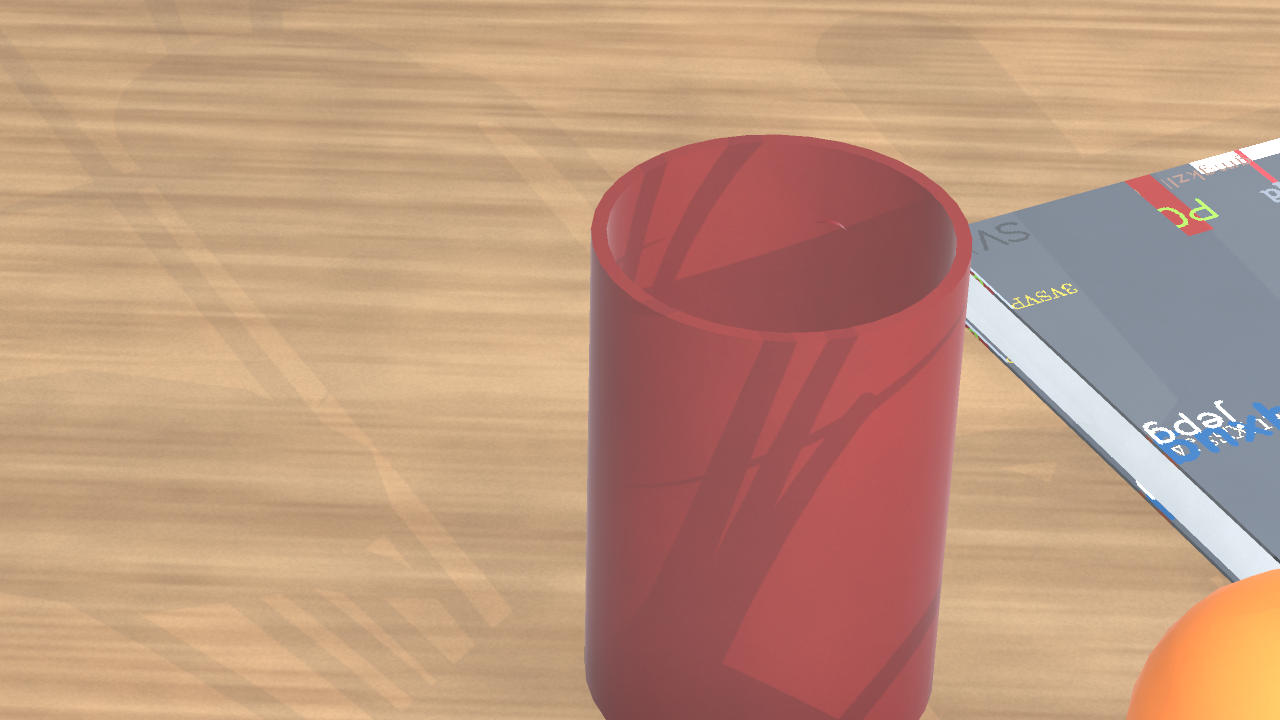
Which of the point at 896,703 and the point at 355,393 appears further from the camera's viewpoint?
the point at 355,393

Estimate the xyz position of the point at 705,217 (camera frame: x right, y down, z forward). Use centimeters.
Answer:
(1.3, -2.9, 69.0)

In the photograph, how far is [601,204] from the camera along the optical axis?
26.09 inches

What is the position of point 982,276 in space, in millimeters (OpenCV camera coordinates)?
(81, -20, 811)

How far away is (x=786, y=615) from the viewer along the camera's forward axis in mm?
663

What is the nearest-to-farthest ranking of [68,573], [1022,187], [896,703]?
[896,703] < [68,573] < [1022,187]

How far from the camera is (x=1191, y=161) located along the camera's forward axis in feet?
2.912

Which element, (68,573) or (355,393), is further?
(355,393)

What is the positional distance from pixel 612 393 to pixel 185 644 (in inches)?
4.85

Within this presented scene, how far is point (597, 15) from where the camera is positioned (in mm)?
944

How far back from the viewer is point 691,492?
65.1 cm

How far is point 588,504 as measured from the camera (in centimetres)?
68.8

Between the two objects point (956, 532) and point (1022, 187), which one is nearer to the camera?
point (956, 532)

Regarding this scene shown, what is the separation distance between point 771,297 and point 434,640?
4.04 inches

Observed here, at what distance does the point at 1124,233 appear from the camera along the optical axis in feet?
2.716

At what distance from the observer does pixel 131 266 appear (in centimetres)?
83.7

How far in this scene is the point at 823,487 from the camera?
2.120 feet

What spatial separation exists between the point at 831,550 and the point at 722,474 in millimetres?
28

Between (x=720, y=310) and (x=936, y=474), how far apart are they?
6.5 centimetres

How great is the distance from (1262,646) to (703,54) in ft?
1.137

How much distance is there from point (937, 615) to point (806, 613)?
0.046 meters

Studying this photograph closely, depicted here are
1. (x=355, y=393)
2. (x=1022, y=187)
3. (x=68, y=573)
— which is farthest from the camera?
(x=1022, y=187)

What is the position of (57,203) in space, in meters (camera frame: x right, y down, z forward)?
(-0.147, -0.039, 0.860)
